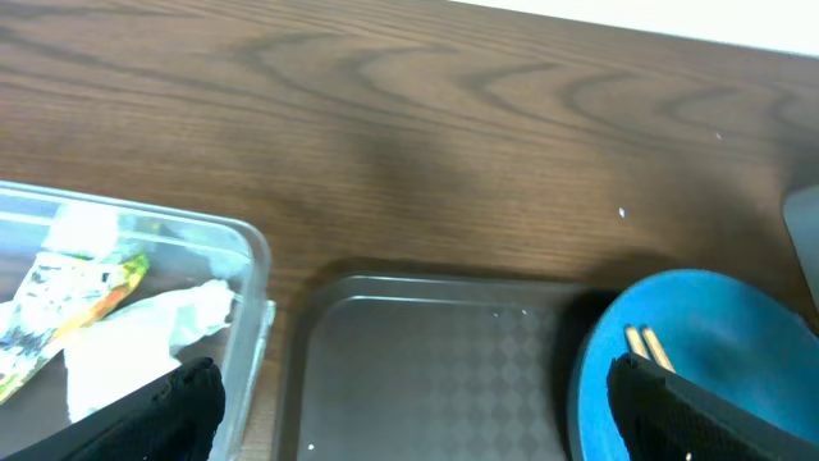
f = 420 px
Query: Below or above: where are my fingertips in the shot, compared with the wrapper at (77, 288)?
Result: In the shot, the fingertips are below the wrapper at (77, 288).
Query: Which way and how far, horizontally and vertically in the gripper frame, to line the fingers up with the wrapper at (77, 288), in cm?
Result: The gripper should go 17.8 centimetres left and 5.2 centimetres down.
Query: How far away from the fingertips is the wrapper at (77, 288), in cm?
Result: My estimate: 21.7 centimetres.
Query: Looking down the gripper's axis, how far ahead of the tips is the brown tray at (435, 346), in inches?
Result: Approximately 5.9 inches.
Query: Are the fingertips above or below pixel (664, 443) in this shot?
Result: In the shot, the fingertips are above pixel (664, 443).
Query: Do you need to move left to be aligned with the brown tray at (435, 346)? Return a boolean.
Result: false
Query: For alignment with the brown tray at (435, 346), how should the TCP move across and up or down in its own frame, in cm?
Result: Shift 1.6 centimetres right and 12.3 centimetres down.
